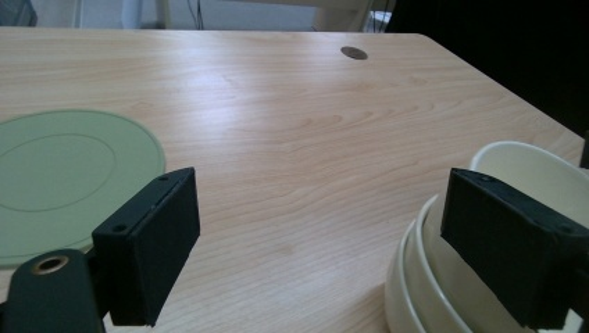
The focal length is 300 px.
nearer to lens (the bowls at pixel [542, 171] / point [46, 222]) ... the bowls at pixel [542, 171]
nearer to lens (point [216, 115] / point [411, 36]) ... point [216, 115]
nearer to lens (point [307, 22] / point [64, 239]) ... point [64, 239]
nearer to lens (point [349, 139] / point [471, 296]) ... point [471, 296]
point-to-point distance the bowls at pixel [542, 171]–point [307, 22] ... 95 in
